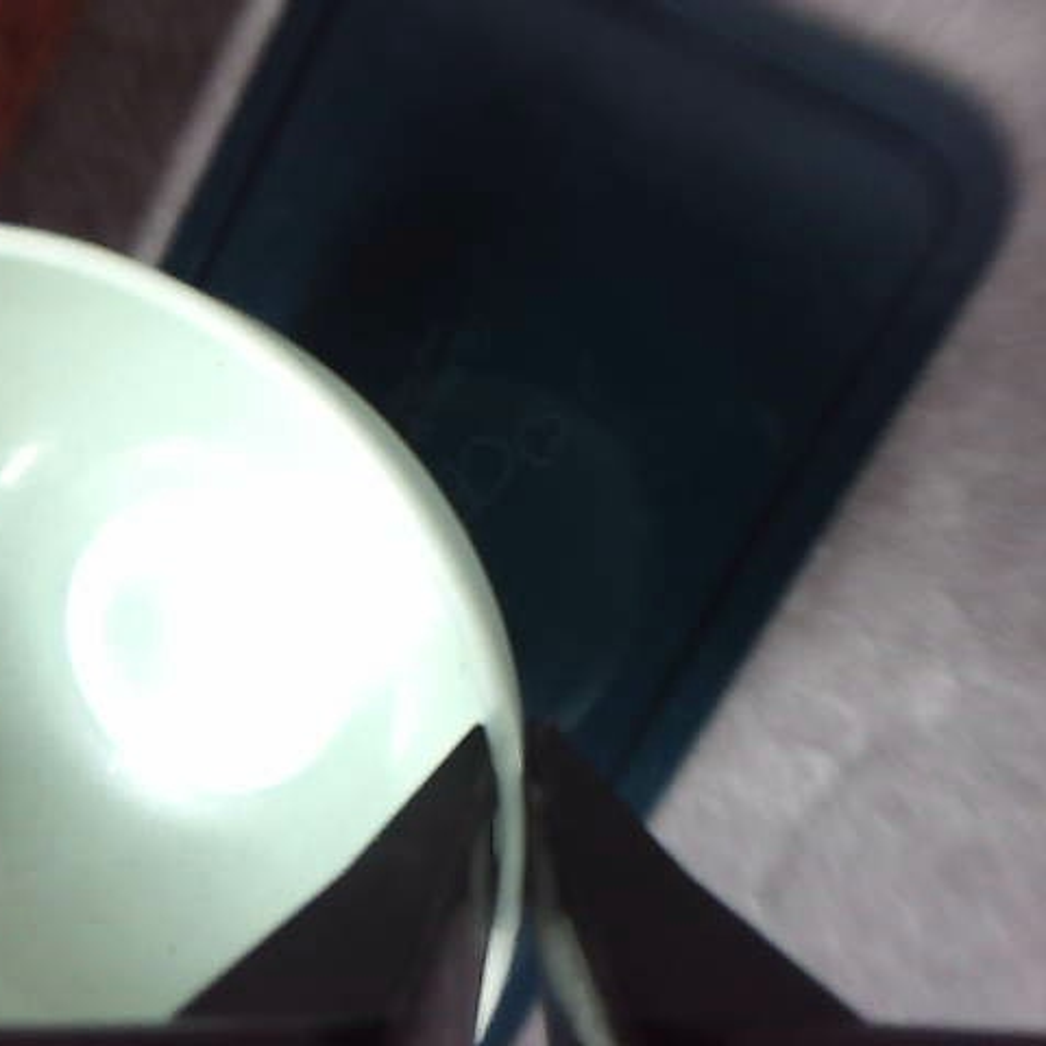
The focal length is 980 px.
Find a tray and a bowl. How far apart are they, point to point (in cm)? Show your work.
Tray: pixel (665, 351), depth ≈ 21.1 cm
Bowl: pixel (79, 657), depth ≈ 16.9 cm
Difference in the image plane ≈ 12.2 cm
Depth difference = 21.1 - 16.9 = 4.2 cm
Distance = √(difference in the image plane² + depth difference²) = √(12.2² + 4.2²) = 12.9 cm
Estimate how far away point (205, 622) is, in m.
0.165
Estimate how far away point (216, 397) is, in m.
0.144
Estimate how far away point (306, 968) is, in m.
0.073
